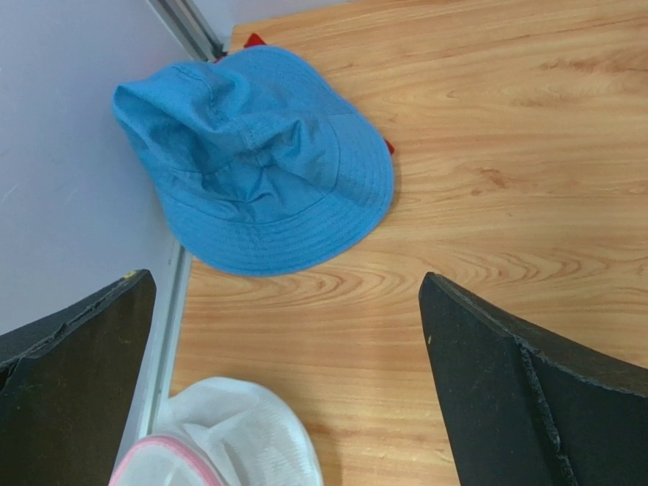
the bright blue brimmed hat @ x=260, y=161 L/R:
Left.
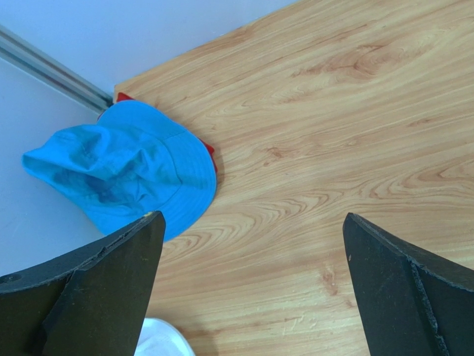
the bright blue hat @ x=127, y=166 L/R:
Left.
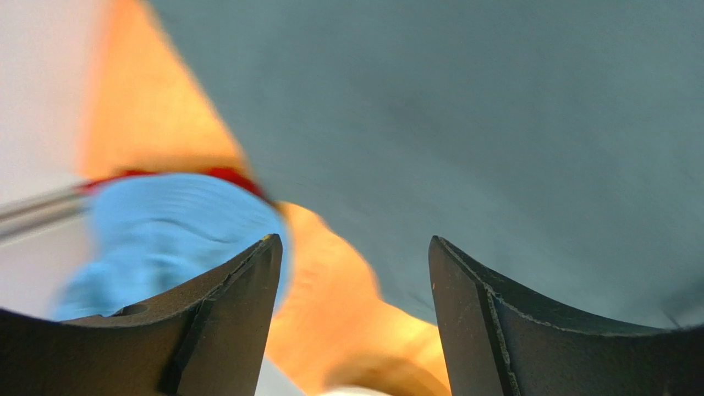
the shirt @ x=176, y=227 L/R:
Left.
